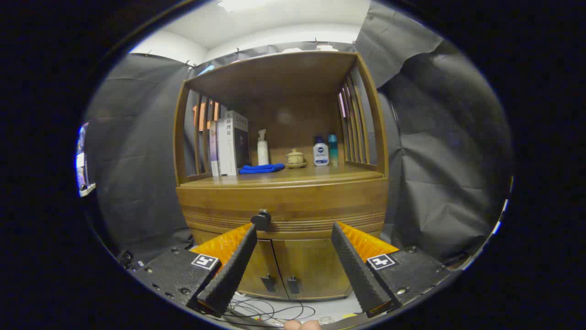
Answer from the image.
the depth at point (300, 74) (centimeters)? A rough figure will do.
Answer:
~42 centimeters
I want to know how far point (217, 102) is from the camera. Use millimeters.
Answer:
~536 millimeters
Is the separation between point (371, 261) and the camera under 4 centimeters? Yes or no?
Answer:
no
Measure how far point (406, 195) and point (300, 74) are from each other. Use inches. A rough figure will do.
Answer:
~37 inches
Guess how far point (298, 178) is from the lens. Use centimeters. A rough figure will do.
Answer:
~34 centimeters
